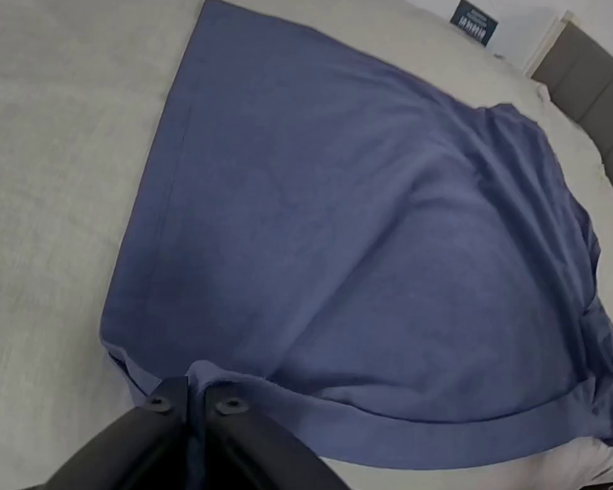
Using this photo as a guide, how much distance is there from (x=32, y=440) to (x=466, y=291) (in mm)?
306

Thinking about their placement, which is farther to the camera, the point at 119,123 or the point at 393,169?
the point at 393,169

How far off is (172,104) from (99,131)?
65mm

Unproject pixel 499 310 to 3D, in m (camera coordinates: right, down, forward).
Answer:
(0.177, 0.058, 0.294)

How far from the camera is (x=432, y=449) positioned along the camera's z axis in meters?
0.199

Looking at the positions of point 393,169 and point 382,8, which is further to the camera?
point 382,8

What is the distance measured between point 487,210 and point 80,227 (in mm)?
372

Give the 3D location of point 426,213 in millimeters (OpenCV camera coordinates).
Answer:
(106, -26, 302)

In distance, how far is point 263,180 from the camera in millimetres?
238

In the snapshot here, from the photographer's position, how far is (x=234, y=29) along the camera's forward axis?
341 mm

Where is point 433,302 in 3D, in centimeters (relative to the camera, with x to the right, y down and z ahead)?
(9.7, 4.2, 25.8)

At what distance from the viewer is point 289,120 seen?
0.941 feet

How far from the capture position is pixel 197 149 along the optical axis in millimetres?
226

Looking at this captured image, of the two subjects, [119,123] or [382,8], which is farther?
[382,8]

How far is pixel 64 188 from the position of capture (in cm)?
16.7

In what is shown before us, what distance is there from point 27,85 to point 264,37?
262 mm

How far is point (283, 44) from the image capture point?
1.190ft

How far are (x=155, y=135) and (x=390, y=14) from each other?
0.710m

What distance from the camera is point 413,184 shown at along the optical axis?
315 mm

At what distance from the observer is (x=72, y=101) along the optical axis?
20.0 centimetres

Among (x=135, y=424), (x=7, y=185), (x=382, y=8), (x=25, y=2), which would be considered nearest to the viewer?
(x=135, y=424)

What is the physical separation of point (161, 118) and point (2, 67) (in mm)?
153

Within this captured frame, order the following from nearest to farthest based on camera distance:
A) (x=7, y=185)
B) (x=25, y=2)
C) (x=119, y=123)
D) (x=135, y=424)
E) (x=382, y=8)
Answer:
(x=135, y=424), (x=7, y=185), (x=119, y=123), (x=25, y=2), (x=382, y=8)
